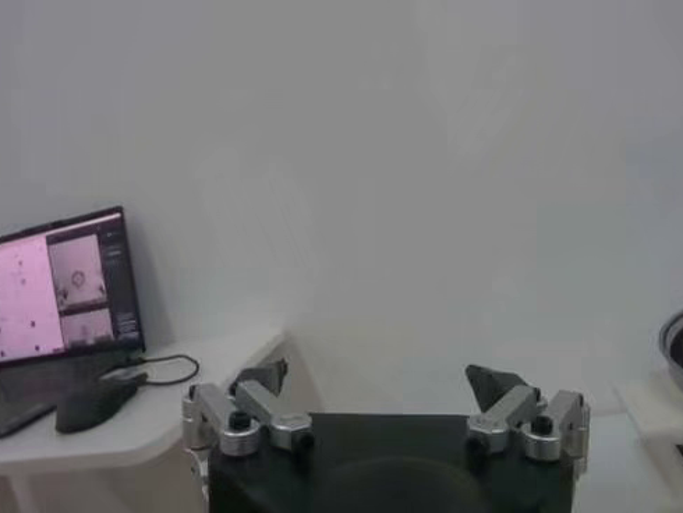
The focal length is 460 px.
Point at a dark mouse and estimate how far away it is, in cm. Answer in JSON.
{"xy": [94, 403], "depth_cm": 52.1}
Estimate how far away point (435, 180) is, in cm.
68.4
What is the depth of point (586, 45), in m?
0.613
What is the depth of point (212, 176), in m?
0.769
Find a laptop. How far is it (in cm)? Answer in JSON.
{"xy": [53, 271], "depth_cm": 82.7}
